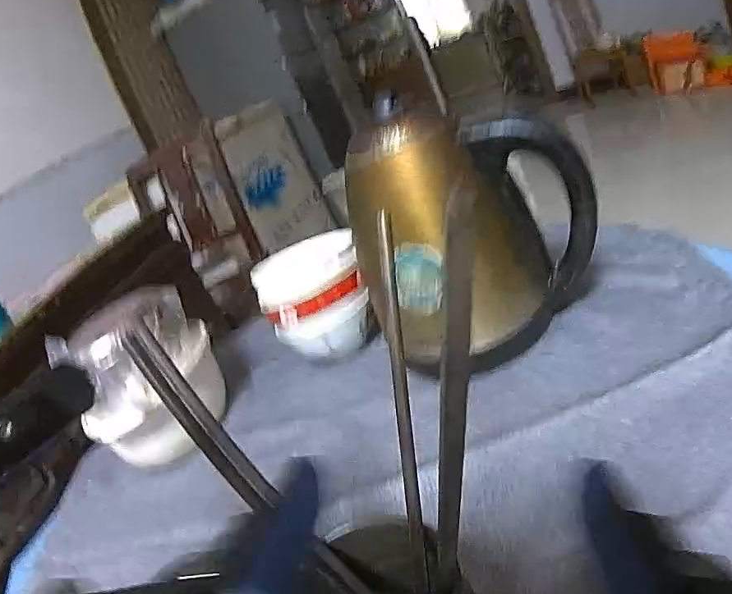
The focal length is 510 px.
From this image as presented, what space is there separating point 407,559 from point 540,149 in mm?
295

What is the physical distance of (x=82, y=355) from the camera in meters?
0.442

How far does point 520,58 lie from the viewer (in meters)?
4.166

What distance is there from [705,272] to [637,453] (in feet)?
0.699

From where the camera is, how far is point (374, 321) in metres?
0.525

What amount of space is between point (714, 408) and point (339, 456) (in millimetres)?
288

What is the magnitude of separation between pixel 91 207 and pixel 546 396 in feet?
6.134

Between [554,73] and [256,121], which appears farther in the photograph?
[554,73]

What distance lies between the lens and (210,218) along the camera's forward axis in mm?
1599

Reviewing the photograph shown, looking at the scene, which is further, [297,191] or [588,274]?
[297,191]

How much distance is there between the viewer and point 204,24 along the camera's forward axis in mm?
2501

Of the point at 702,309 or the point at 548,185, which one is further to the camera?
the point at 548,185

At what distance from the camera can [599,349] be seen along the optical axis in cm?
36.9

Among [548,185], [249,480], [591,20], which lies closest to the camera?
[249,480]

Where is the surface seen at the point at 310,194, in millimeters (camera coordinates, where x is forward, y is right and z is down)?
(2583, -292, -529)

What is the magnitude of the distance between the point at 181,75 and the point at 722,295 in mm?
3035

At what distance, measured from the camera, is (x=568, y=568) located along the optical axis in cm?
23.0

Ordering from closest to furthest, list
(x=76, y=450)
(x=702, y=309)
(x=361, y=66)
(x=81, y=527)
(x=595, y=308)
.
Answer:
(x=702, y=309), (x=595, y=308), (x=81, y=527), (x=76, y=450), (x=361, y=66)

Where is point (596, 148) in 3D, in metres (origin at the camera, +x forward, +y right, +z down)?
(2.617, 1.297, -0.888)

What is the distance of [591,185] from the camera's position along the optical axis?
1.159 feet

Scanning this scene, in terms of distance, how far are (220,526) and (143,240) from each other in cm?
62.5

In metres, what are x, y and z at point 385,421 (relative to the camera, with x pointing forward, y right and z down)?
(0.414, 0.015, 0.104)

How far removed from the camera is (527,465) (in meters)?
0.308
